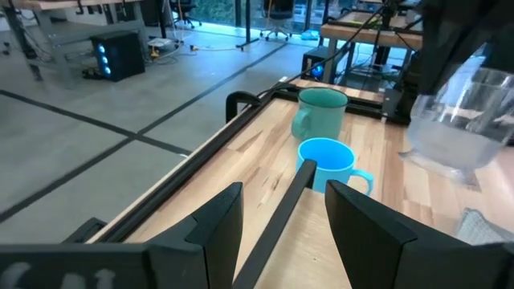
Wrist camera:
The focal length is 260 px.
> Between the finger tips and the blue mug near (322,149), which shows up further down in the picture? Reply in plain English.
The finger tips are further down in the picture.
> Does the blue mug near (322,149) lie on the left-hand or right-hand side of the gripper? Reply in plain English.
Right, judging by the image.
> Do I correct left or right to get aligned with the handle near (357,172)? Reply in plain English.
Easy: right.
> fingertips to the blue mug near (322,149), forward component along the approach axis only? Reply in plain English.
Looks like 30.9 cm.
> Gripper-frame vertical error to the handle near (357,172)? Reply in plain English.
Shift 11.0 cm down.
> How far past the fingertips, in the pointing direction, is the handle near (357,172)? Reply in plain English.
That'd be 24.9 cm.
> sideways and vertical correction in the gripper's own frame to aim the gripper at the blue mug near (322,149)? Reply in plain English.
It's 9.3 cm right and 9.6 cm down.
